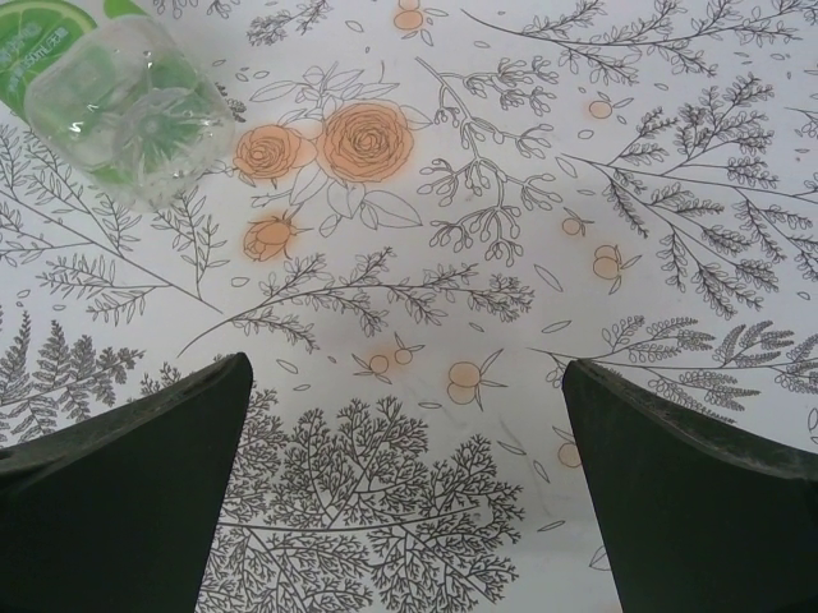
Question: After going 3 cm forward, am I still short of the bottle?
Answer: yes

Question: Relative to my fingertips, how far to the side is the bottle?
Answer: 9 cm to the left

